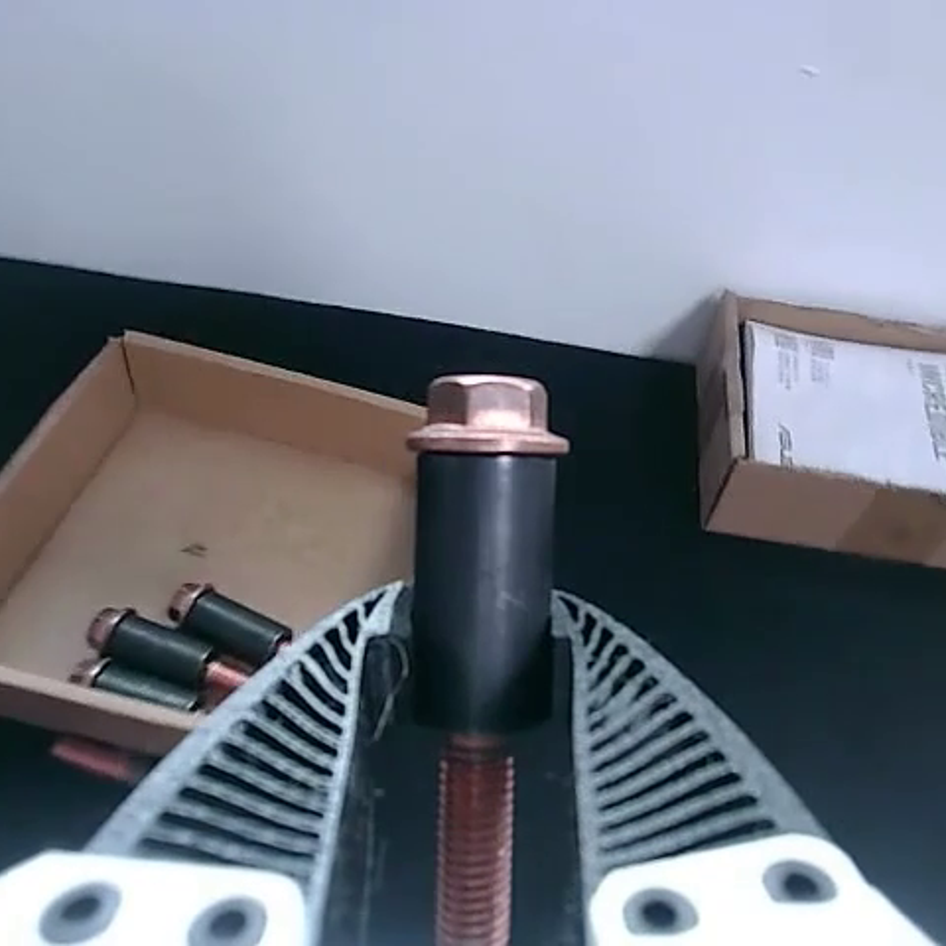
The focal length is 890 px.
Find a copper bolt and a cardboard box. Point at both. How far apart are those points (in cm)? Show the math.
Copper bolt: pixel (475, 769), depth ≈ 12.3 cm
Cardboard box: pixel (759, 501), depth ≈ 37.9 cm
Difference across the image ≈ 11.5 cm
Depth difference = 37.9 - 12.3 = 25.6 cm
Distance = sqrt(difference across the image^2 + depth difference^2) = sqrt(11.5^2 + 25.6^2) = 28.1 cm
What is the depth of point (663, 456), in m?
0.43
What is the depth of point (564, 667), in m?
0.12
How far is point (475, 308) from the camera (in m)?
0.47
